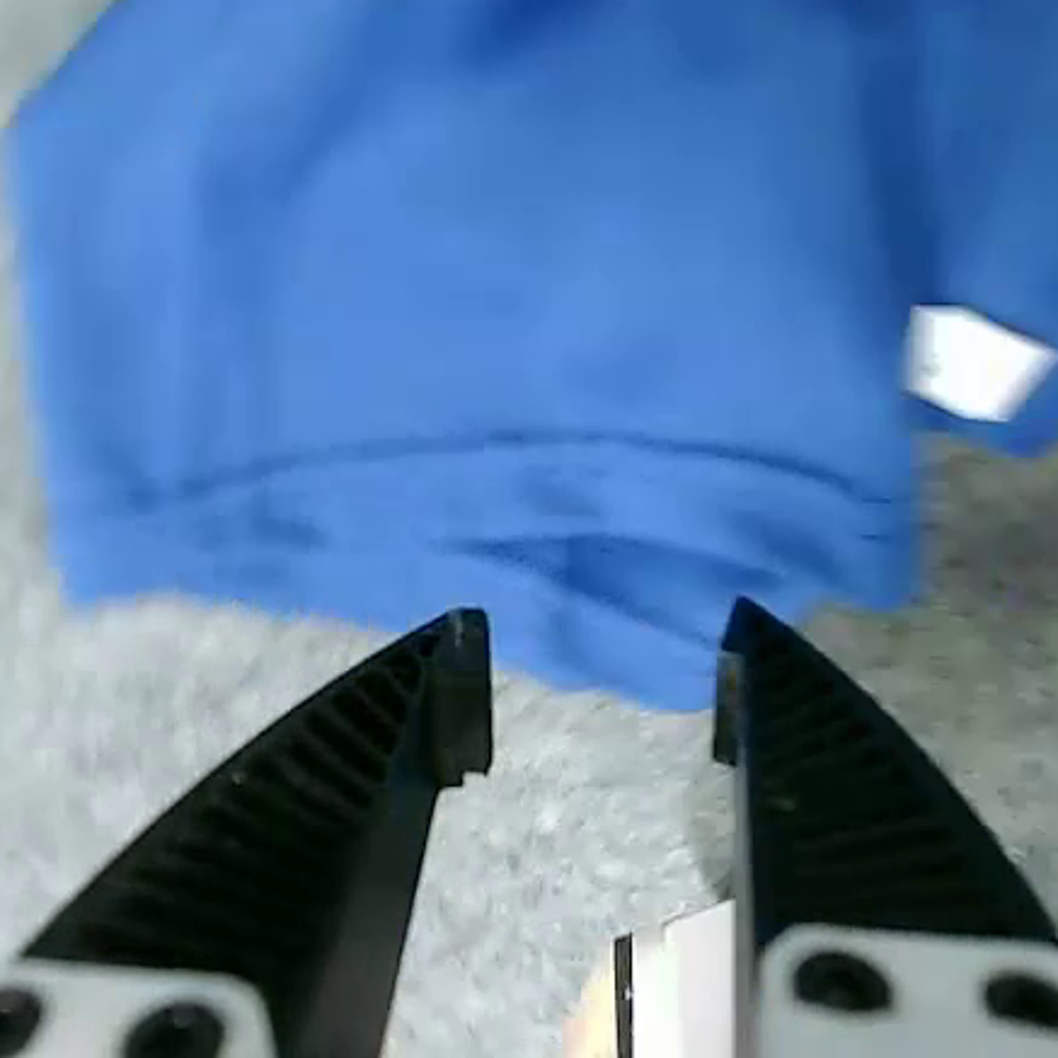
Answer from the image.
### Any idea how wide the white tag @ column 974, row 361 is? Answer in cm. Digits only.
1.7

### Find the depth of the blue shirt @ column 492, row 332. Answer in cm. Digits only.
19.8

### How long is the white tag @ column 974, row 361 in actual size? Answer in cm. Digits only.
2.5

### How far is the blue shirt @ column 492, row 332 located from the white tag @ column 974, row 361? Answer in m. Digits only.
0.086

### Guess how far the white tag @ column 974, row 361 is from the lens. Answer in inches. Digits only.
7.8

